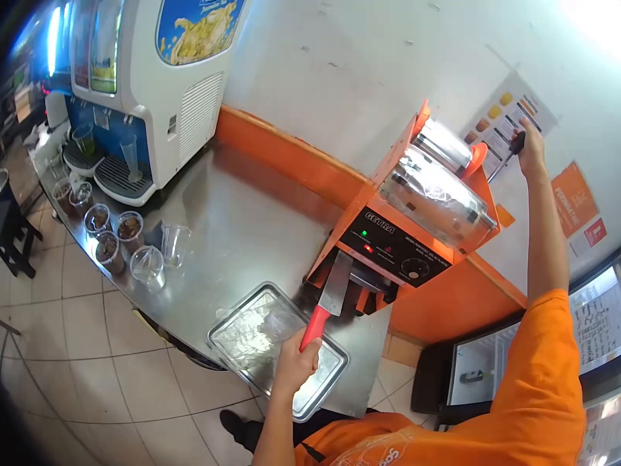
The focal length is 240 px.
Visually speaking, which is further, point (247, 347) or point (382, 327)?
point (382, 327)

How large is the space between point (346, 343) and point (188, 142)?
76.2cm

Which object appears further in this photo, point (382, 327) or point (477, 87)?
point (382, 327)

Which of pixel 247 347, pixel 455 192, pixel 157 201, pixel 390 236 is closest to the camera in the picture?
pixel 455 192

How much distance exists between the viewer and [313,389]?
507 millimetres

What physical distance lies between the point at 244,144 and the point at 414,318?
58.23 inches

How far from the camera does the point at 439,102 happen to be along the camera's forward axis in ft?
1.671

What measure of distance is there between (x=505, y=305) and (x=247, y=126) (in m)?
1.567

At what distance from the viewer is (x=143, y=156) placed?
0.500m

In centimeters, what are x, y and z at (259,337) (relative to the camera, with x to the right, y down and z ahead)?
(-13.1, 25.5, 54.3)

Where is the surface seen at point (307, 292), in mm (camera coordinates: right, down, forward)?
(-10, 169, 665)

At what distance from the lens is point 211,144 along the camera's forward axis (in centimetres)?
86.0

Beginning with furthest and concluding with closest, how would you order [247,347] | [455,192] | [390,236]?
[247,347]
[390,236]
[455,192]

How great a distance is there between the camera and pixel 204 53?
0.425m

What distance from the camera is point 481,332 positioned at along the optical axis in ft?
3.652

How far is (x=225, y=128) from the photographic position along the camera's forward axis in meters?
0.807

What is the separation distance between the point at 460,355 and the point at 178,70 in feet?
6.096

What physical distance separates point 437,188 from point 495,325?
1.350 meters

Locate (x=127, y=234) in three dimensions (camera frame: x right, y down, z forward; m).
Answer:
(-0.460, 0.002, 0.465)

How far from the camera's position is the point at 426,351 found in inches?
55.62

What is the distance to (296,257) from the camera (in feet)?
3.181

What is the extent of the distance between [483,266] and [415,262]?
0.600m
